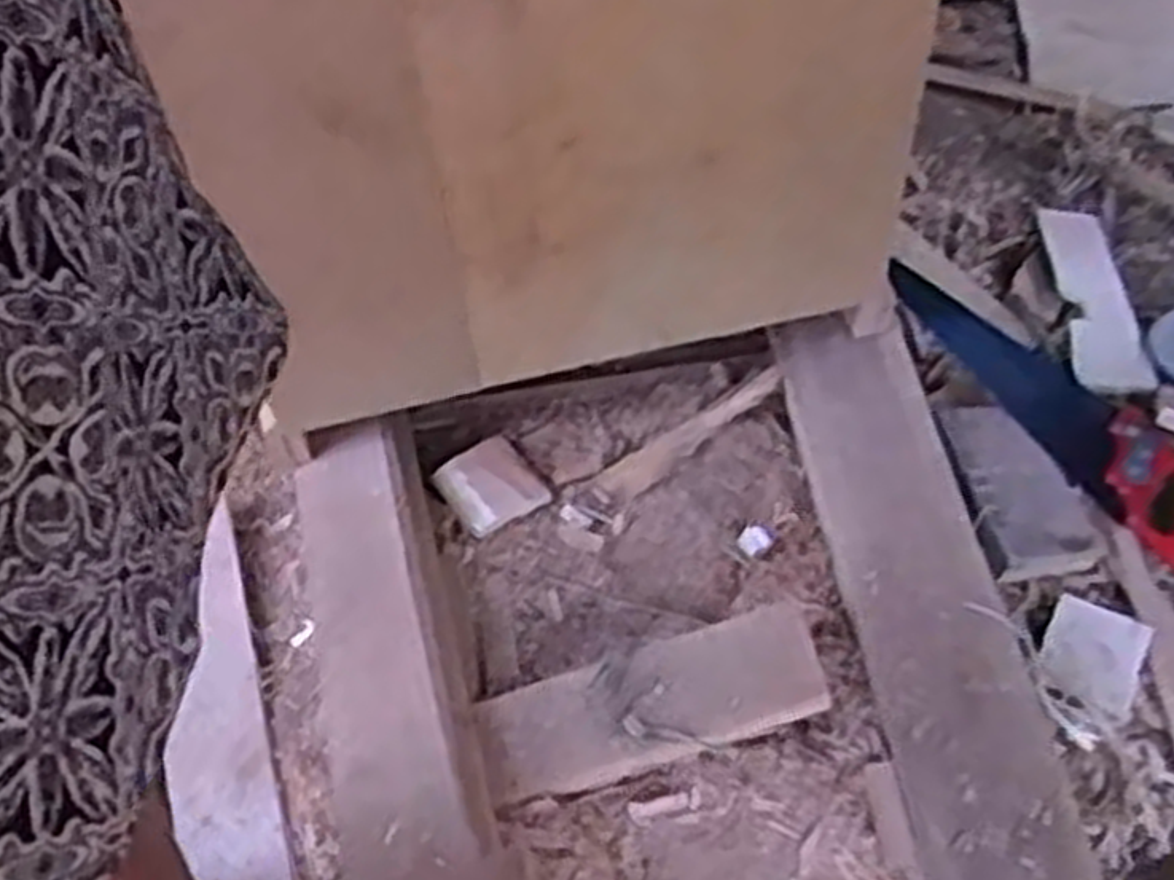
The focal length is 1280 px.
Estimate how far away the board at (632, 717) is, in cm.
111.9
